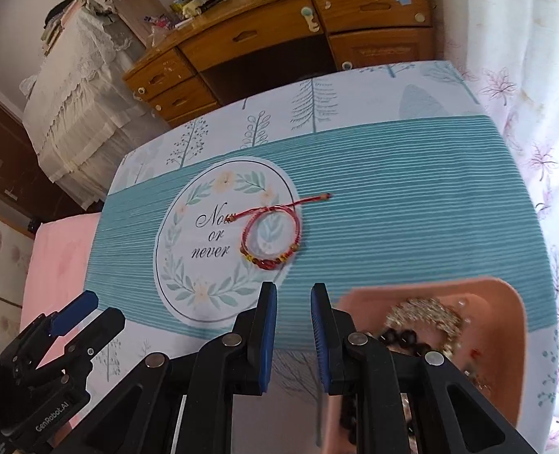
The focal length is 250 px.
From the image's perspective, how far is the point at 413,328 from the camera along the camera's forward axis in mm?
152

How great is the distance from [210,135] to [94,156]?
4.361ft

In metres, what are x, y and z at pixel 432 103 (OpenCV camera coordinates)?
(0.179, -0.147, 0.231)

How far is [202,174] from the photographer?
0.330m

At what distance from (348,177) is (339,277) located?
9.9 cm

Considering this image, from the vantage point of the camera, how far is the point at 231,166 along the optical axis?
0.311 m

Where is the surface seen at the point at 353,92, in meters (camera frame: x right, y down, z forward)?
(0.095, -0.177, 0.285)

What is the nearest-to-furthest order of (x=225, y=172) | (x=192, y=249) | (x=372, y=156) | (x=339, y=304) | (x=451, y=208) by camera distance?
(x=339, y=304) → (x=451, y=208) → (x=372, y=156) → (x=192, y=249) → (x=225, y=172)

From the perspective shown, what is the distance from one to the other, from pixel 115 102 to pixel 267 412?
1.297 m

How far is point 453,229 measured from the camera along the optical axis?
0.573 ft

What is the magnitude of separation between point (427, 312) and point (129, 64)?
1.404m

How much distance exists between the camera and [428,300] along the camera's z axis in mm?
157

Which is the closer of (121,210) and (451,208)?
(451,208)

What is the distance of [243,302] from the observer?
0.227 metres

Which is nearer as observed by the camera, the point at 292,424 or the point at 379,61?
the point at 292,424

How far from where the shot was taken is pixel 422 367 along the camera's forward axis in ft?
0.193

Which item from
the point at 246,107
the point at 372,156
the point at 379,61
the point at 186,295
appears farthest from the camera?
the point at 379,61

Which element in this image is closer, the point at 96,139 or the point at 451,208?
the point at 451,208

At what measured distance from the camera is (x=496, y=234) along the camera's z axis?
0.154 metres

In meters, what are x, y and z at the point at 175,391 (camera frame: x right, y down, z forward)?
(-0.034, 0.052, 0.063)

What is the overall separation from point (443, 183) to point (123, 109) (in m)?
1.282

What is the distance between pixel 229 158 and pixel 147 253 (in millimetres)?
172

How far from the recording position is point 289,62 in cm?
73.4
